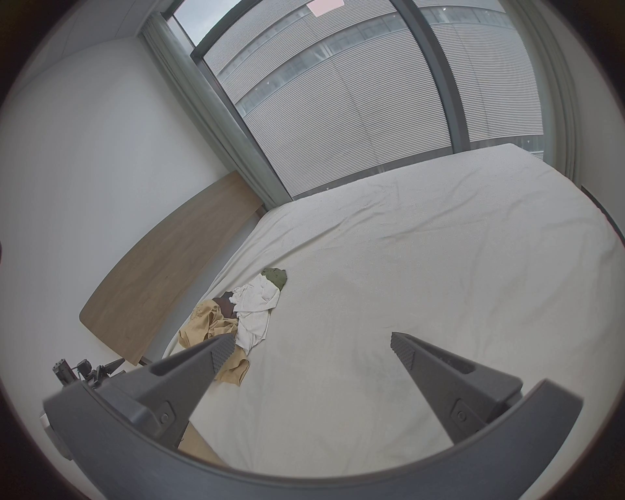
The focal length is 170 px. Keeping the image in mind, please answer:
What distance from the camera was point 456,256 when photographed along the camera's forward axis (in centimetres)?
34.9

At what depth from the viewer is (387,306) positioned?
14.43 inches

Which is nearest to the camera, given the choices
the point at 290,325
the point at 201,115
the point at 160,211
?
the point at 290,325

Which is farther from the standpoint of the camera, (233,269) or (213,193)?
(213,193)

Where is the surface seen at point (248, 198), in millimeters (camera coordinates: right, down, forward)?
(-538, -446, 1357)

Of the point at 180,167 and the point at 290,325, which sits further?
the point at 180,167

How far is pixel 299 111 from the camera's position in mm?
979

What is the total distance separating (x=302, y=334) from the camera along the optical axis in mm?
424

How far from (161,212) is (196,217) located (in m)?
0.23

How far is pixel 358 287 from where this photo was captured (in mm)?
449

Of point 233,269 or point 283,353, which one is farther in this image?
point 233,269

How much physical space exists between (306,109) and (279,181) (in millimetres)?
604

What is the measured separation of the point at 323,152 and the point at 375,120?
427 millimetres

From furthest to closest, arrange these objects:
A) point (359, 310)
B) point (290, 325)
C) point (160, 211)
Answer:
point (160, 211) > point (290, 325) > point (359, 310)

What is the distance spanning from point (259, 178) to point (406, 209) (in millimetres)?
1125

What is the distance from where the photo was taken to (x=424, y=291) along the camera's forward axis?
340mm

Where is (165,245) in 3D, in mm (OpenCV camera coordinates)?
(-847, -28, 790)

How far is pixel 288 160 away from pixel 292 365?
135.0cm

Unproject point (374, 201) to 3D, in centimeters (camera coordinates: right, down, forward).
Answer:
(29.4, -23.2, 75.0)

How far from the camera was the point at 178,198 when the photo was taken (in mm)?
932

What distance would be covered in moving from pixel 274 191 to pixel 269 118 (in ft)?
1.92

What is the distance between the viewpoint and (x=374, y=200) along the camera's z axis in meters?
0.76

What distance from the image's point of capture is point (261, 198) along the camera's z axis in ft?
4.69
